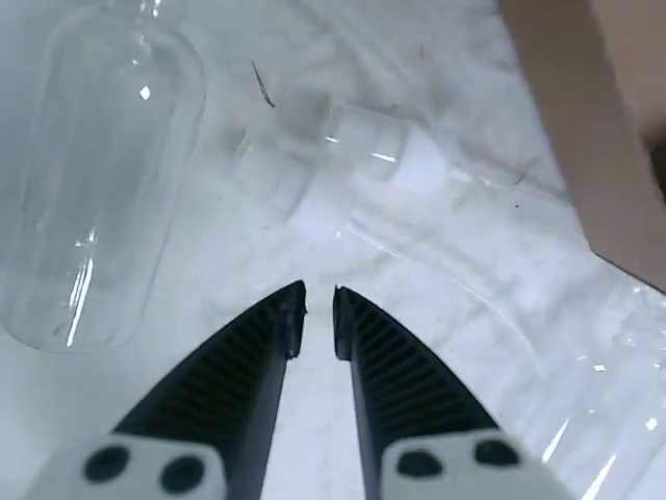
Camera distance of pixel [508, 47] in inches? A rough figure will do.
Estimated at 6 inches.
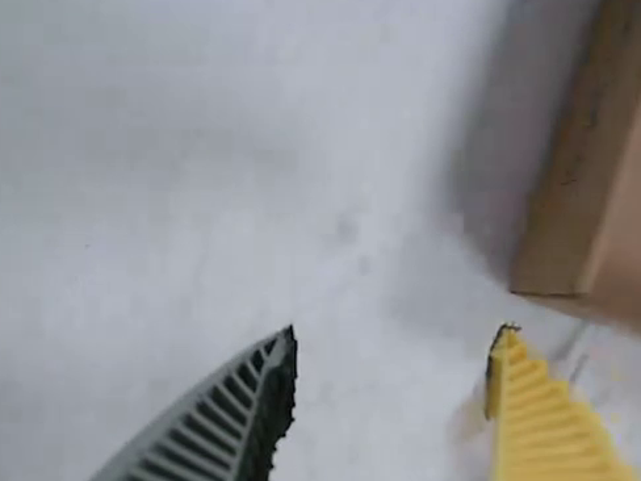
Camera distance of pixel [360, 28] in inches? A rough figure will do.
Estimated at 8 inches.
